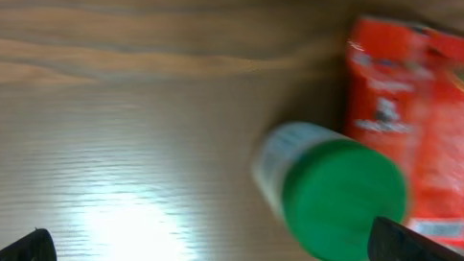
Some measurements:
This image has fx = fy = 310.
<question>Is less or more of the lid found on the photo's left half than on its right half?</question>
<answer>less</answer>
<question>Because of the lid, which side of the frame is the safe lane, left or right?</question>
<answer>left</answer>
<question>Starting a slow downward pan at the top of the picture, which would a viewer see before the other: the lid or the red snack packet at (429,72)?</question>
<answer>the red snack packet</answer>
